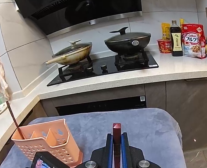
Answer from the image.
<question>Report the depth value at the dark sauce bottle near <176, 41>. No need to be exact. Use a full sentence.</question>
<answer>Seen from the camera, the dark sauce bottle near <176, 41> lies at a depth of 0.83 m.</answer>
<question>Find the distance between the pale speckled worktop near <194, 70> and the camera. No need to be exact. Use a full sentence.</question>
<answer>The estimated depth of the pale speckled worktop near <194, 70> from the camera is 0.62 m.</answer>
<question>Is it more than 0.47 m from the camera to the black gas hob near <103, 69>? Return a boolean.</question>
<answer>true</answer>
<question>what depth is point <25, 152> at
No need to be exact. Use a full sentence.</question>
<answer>The camera sees point <25, 152> at a depth of 0.33 m.</answer>
